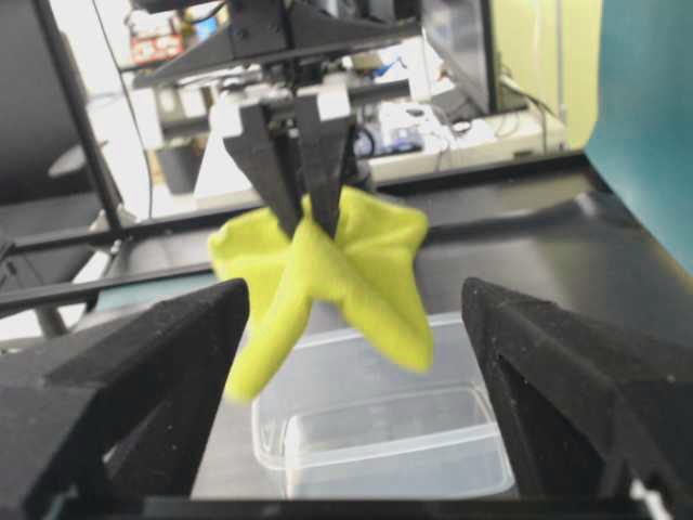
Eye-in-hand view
Please report the distance between the lens and pixel x=170, y=408.
5in or so.

Tell me the depth offset from pixel x=487, y=380 to pixel x=429, y=189.
It's 32in deeper.

Report the point-to-point distance between pixel x=487, y=380 and pixel x=557, y=164.
Looks like 34in.

Find the depth of pixel x=446, y=361.
About 24in from the camera.

Between pixel x=208, y=467 and pixel x=557, y=164, which is further from where the shot was taken?
Pixel x=557, y=164, by depth.

Depth of pixel x=416, y=325 from the viewer?
Maybe 13in.

